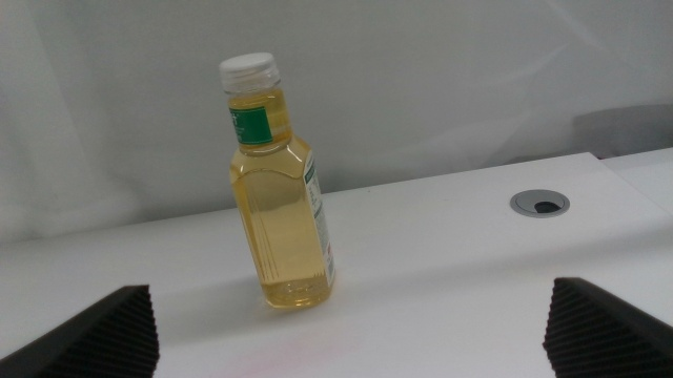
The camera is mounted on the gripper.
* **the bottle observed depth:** 32.9cm
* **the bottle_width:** 6.0cm
